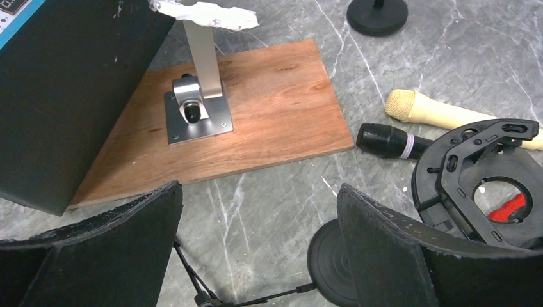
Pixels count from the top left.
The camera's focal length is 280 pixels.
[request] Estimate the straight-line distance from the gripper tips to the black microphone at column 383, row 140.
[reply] Estimated at 0.284 meters.
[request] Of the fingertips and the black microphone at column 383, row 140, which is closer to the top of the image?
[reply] The black microphone at column 383, row 140 is closer to the top edge than the fingertips.
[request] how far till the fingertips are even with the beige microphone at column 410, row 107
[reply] 0.224 meters more.
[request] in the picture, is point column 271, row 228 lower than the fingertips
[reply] Yes.
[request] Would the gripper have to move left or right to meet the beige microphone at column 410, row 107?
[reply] Right, I think.
